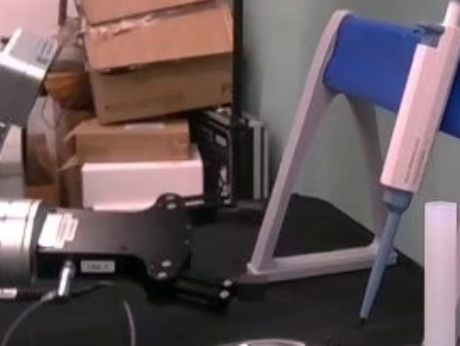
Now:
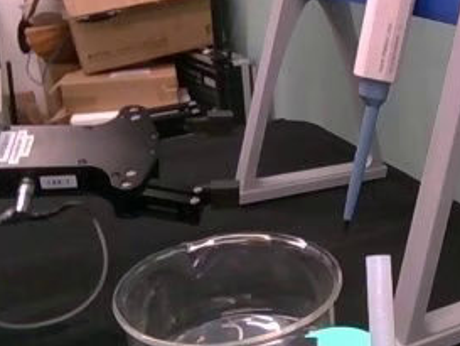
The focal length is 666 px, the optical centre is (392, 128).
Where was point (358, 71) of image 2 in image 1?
[384, 179]
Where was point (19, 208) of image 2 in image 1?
[61, 292]
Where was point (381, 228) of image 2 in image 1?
[394, 321]
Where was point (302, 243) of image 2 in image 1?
out of view
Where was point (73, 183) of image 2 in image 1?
[111, 268]
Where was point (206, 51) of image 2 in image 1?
[220, 110]
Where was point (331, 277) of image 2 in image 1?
out of view
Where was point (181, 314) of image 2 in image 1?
out of view
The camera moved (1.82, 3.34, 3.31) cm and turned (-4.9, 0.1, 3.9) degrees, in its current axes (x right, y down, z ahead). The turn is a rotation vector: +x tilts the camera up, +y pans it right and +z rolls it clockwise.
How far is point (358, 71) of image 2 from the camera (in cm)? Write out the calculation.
In image 1: (384, 179)
Lens distortion: small
Corrected for the turn = (384, 179) rotated by (4.9, -0.1, -3.9) degrees = (384, 122)
Parallax in y = 122 - 71 = 51 px
Pixels from centre = 122 - 128 = -6 px
Depth = (focal length · move down - pixels from centre · move ahead) / parallax = (666 · 3.34 - (-6) · 3.31) / 51 = (2224.44 - (-19.86)) / 51 = 2244.3 / 51 = 44.0 cm
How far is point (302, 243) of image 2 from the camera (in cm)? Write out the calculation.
In image 1: out of view, so can't triangulate
Estimated depth ≈ 31.3 cm
